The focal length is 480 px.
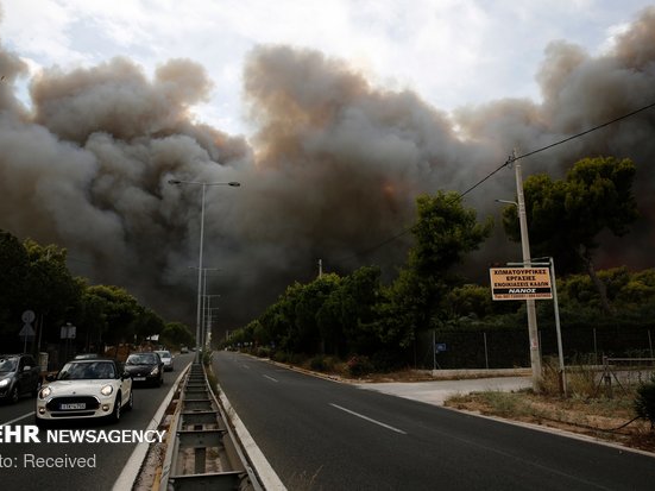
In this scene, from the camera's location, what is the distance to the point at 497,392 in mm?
17133

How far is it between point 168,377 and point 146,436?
21098 millimetres

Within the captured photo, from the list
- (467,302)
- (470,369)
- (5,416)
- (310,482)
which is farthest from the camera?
(467,302)

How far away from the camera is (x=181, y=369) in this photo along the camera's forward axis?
39.7 m

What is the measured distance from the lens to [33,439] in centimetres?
900

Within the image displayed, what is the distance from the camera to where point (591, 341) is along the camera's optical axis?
31.0m

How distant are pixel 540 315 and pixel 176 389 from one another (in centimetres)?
2781

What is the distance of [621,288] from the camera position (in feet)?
217

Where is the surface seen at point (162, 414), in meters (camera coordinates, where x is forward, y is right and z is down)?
(12.40, -4.33, 4.42)

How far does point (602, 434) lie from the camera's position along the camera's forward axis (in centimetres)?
1047

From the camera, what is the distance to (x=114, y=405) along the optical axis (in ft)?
34.6

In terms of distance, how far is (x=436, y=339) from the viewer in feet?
93.9

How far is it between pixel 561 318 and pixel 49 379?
3335 cm

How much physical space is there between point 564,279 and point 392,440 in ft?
220

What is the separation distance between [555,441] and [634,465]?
6.78ft

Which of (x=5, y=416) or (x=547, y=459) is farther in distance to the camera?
(x=5, y=416)

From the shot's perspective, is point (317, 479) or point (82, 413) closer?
point (317, 479)

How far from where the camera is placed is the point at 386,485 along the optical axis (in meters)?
6.18

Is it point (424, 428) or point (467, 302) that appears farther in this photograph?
point (467, 302)

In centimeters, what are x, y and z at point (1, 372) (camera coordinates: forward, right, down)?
(1468, -1020, 399)

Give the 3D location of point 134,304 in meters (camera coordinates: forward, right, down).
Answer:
(65.32, -26.60, 8.23)

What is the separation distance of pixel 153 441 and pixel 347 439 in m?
3.68

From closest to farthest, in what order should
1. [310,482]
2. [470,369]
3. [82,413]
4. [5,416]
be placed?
1. [310,482]
2. [82,413]
3. [5,416]
4. [470,369]
